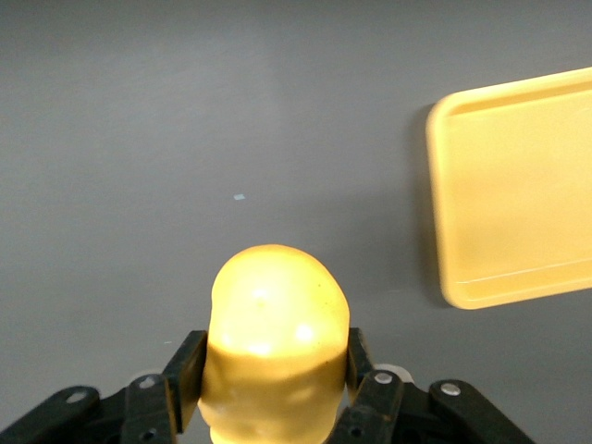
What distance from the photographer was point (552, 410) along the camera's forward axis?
1.718ft

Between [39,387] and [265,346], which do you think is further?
[39,387]

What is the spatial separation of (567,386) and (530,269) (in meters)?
0.20

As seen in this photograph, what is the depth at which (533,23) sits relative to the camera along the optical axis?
0.40m

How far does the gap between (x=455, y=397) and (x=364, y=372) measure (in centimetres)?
3.0

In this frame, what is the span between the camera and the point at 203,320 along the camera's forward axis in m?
0.47

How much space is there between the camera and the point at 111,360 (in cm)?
48.2

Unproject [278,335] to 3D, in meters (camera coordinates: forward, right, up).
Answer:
(0.136, -0.008, -0.042)

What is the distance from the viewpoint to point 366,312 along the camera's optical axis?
1.567 feet

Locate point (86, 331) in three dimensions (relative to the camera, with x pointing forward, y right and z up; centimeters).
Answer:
(47.1, -28.2, -14.0)

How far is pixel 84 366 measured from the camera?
483 millimetres

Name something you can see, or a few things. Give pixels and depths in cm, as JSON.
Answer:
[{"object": "tray", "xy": [518, 194], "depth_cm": 44.3}, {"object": "potato", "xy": [276, 347], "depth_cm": 13.5}]

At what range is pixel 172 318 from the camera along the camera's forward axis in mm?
471

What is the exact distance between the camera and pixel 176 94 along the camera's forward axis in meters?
0.41

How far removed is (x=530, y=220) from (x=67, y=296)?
600 mm

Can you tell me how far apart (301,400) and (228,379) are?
0.03 metres

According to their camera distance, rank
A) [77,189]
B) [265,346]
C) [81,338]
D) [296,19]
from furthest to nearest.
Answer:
[81,338] → [77,189] → [296,19] → [265,346]
